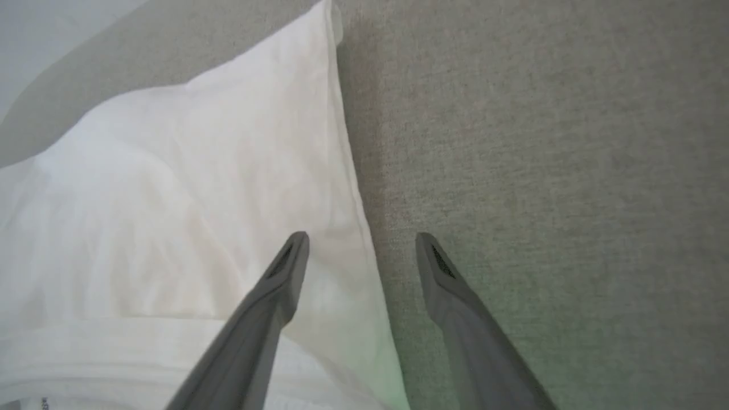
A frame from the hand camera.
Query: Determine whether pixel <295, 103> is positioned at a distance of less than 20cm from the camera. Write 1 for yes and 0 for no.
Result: 1
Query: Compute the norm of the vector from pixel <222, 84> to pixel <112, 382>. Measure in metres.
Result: approx. 0.164m
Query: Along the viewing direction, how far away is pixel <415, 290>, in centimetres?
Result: approx. 11.0cm
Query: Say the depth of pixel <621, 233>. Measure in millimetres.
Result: approx. 92mm
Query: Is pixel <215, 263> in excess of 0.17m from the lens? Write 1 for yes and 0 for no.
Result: 0
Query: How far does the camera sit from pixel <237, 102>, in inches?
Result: approx. 5.8in
